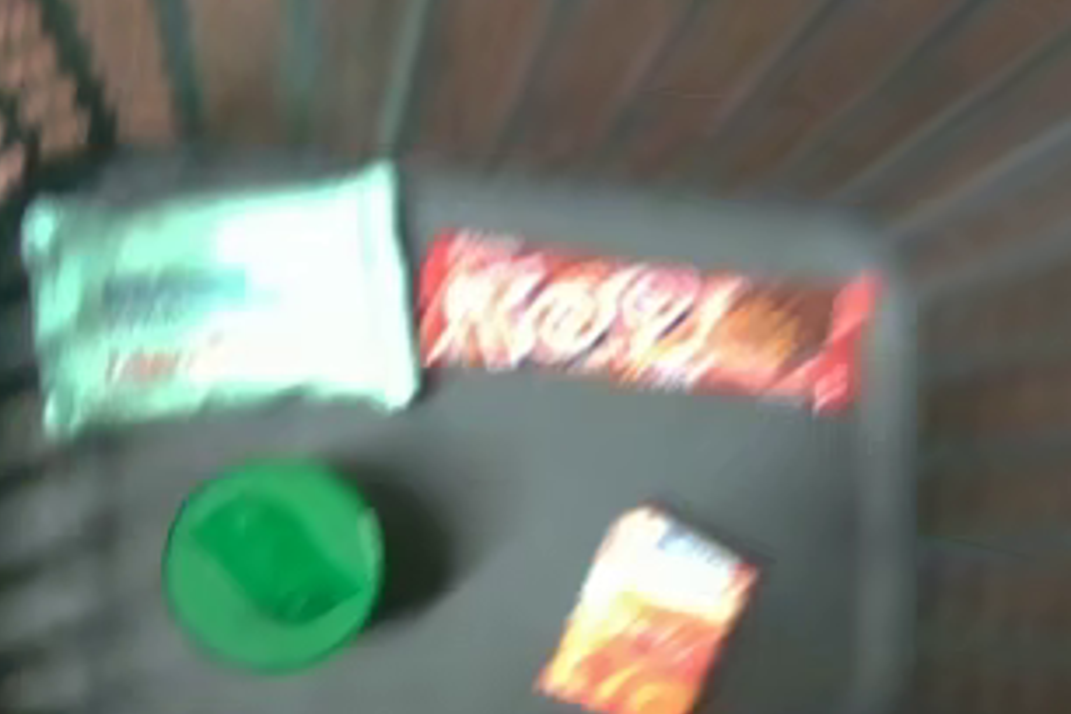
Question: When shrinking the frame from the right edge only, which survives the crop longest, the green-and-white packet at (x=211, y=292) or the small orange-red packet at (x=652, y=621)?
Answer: the green-and-white packet

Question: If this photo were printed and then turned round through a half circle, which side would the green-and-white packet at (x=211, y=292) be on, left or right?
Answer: right

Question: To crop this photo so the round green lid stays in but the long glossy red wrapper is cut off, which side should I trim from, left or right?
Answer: right

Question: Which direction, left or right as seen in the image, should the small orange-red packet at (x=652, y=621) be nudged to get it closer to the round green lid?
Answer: left

